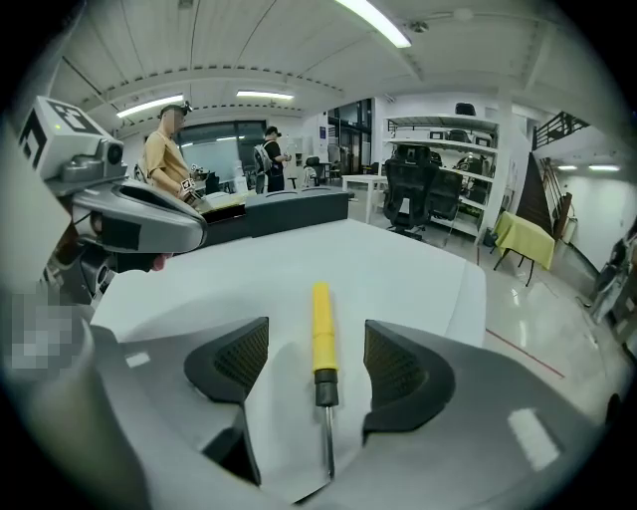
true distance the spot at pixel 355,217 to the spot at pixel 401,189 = 1430mm
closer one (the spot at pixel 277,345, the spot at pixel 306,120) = the spot at pixel 277,345
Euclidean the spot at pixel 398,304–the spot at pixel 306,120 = 5972mm
